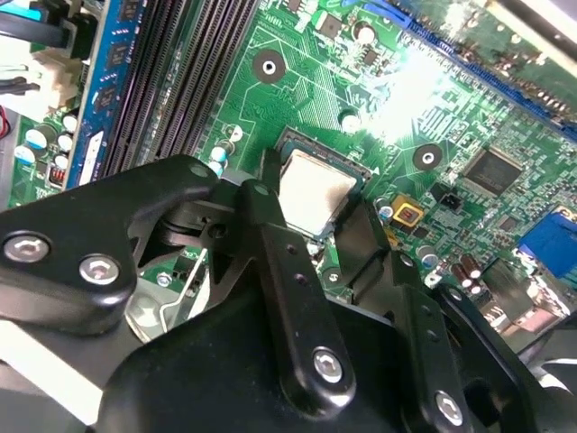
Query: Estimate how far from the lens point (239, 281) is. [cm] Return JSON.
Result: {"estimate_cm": 10}
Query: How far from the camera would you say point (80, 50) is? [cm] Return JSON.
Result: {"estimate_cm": 12}
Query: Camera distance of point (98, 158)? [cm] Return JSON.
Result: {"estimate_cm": 14}
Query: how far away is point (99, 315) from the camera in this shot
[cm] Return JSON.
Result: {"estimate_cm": 6}
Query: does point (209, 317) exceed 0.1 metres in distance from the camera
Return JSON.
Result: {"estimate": false}
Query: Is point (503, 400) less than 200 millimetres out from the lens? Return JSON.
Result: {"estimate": true}
